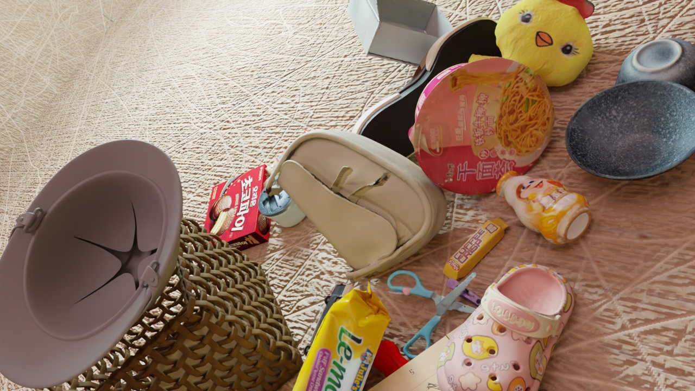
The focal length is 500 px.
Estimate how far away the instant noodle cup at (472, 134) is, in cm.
64.7
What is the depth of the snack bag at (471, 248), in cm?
62.2
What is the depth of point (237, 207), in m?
0.906
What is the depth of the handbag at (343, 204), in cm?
66.4
